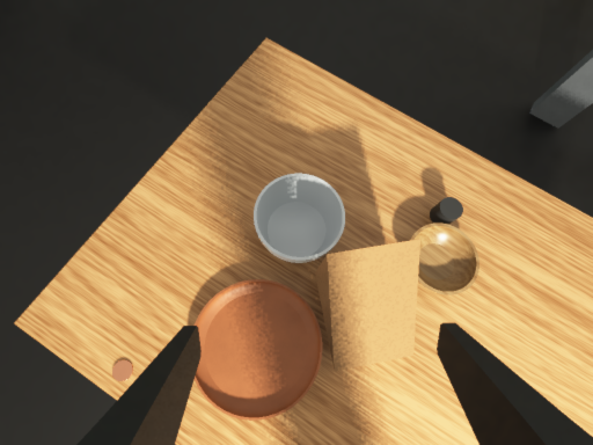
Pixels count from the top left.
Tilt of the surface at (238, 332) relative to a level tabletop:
0°
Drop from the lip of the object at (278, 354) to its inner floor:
11 mm
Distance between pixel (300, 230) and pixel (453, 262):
194 mm
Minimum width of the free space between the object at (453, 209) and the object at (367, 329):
81 mm
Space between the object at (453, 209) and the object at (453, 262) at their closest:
6 mm
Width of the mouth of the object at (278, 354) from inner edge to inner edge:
139 mm
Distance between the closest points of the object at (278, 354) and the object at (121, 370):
64 mm
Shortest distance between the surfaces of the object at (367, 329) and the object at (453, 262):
14 mm
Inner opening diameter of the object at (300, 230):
96 mm
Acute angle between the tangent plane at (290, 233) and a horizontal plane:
0°
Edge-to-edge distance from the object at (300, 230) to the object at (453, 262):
85 mm
